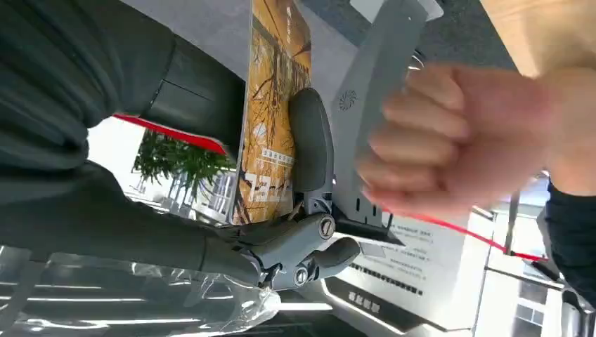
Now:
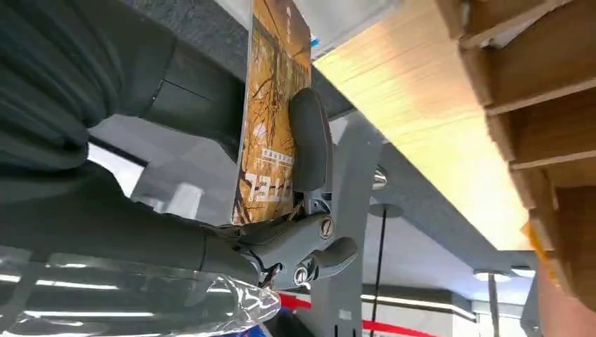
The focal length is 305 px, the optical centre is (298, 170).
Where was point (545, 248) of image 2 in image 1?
out of view
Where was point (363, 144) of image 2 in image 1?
[403, 20]
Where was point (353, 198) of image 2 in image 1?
[385, 80]
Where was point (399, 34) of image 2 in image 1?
out of view
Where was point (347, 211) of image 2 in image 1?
[378, 94]
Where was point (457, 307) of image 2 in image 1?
[477, 206]
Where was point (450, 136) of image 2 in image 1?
out of view
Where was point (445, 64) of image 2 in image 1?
out of view
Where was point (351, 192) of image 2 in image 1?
[384, 73]
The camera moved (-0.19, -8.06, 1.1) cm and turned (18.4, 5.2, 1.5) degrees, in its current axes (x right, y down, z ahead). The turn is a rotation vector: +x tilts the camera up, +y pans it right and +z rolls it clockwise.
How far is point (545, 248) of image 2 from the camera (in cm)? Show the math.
Same point in image 1: out of view, so can't triangulate
Depth ≈ 13.3 cm
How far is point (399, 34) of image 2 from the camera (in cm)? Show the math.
Same point in image 1: out of view, so can't triangulate
Depth ≈ 19.1 cm
